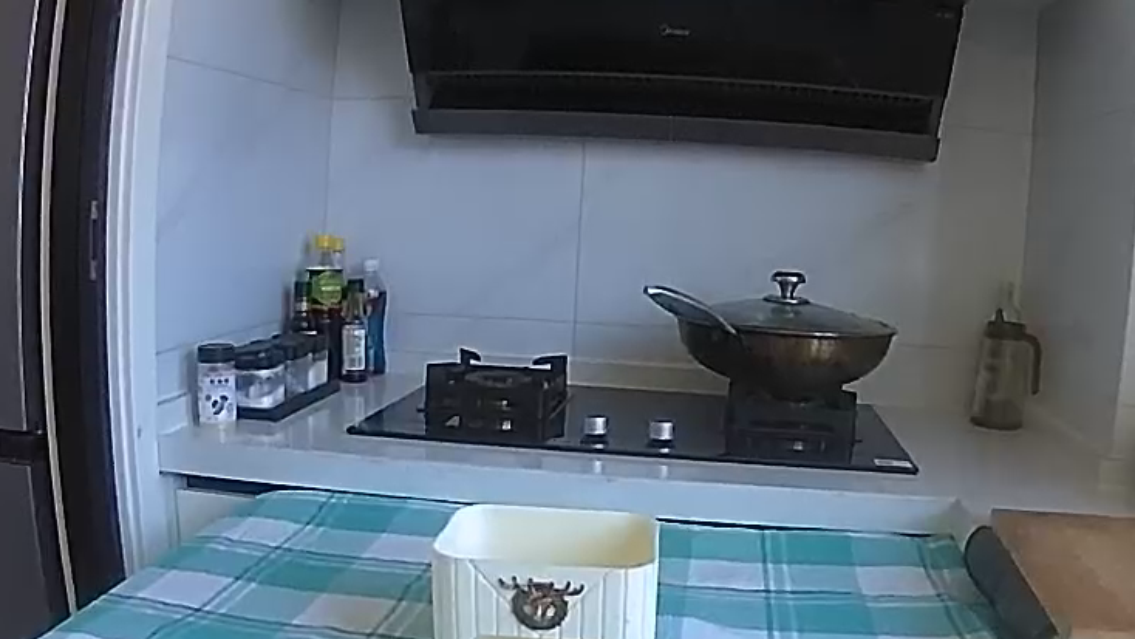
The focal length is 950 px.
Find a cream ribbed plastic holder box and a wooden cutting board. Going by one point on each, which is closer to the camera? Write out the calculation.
Cream ribbed plastic holder box: at (541, 596), depth: about 64.9 cm
Wooden cutting board: at (1117, 582), depth: about 78.6 cm
Depths: 64.9 < 78.6
Closer to the camera: cream ribbed plastic holder box
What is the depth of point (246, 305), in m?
1.354
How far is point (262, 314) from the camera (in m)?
1.410
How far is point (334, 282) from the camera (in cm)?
153.8
